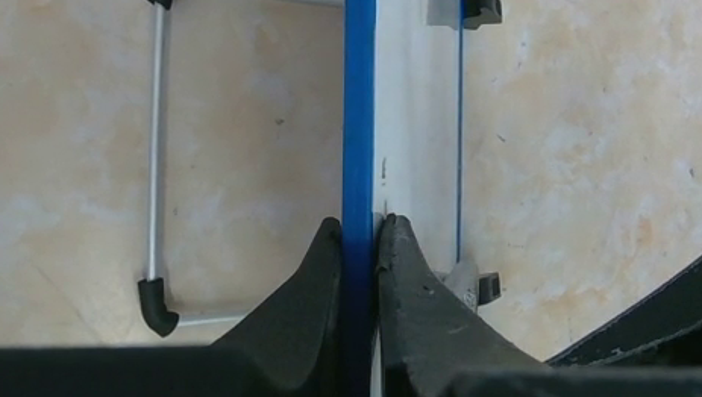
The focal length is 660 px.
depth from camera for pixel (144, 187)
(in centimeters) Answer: Roughly 29.1 centimeters.
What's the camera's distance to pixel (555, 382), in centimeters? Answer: 3.4 centimeters from the camera.
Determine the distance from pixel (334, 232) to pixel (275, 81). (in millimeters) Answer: It comes to 192 millimeters.
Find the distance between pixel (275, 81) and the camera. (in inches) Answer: 12.3 inches from the camera.
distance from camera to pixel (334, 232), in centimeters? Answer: Its depth is about 13.3 centimeters.
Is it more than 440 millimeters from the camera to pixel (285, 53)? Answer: No
